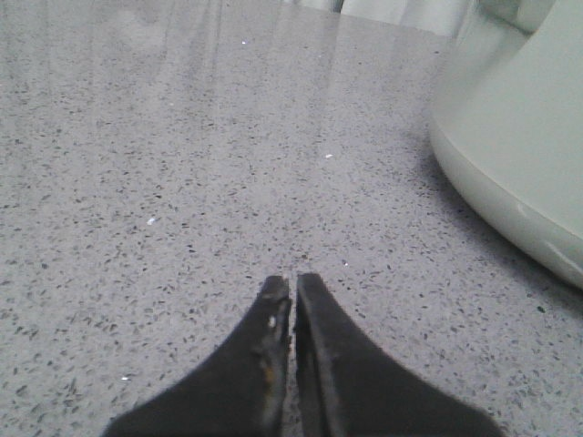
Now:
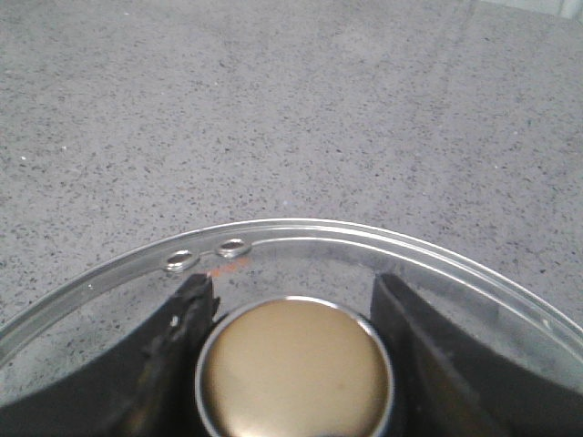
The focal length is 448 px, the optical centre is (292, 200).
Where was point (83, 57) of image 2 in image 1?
out of view
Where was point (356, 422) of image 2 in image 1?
out of view
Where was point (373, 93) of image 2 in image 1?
[140, 14]
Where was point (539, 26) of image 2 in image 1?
out of view
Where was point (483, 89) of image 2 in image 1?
[229, 19]
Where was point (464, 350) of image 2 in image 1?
on the gripper
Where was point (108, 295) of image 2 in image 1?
out of view
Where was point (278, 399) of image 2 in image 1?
out of view
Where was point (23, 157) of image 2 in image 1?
out of view
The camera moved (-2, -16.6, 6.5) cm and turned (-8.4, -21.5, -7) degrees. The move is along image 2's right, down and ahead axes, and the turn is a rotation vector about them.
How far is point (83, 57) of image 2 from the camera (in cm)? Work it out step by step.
Same point in image 1: out of view, so can't triangulate
Estimated depth ≈ 39.4 cm
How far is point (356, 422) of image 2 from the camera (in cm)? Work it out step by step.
Same point in image 1: out of view, so can't triangulate
Estimated depth ≈ 7.6 cm
